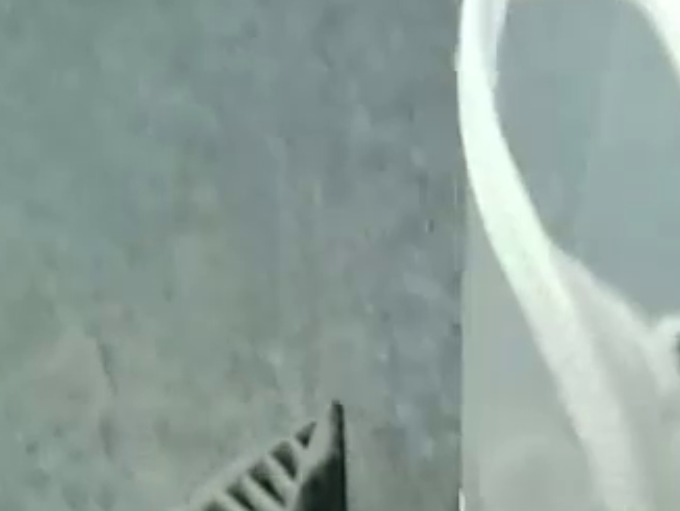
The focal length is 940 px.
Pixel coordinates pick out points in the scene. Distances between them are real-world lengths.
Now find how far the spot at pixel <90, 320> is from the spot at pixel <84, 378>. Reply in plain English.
It's about 0.9 inches.
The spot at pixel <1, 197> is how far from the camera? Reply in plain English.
I'd estimate 15.1 inches.
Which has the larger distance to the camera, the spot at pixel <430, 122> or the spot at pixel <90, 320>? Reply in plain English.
The spot at pixel <430, 122>, I'd say.
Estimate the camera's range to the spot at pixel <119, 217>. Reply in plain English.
Around 14.9 inches.
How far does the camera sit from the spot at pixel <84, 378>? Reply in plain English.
Maybe 13.2 inches.
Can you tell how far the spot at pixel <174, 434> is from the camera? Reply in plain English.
Somewhere near 12.8 inches.
